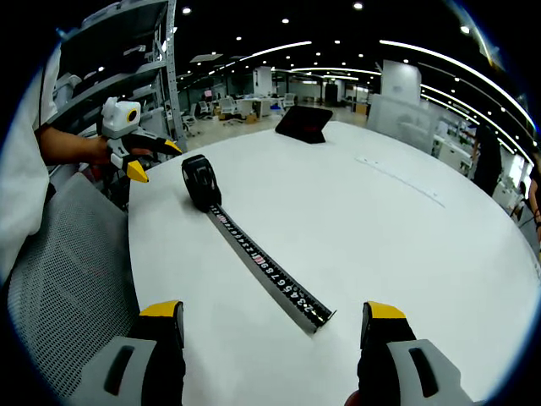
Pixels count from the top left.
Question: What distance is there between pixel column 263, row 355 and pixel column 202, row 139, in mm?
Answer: Somewhere around 3718 mm.

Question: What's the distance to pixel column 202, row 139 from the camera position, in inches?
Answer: Looks like 124.3 in.

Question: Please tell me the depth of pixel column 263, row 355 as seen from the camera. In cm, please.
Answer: It's 12.8 cm away.

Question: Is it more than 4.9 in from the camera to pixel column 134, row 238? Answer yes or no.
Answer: yes

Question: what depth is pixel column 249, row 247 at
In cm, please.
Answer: It's about 21.9 cm away.

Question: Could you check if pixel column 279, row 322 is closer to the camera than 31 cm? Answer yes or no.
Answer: yes

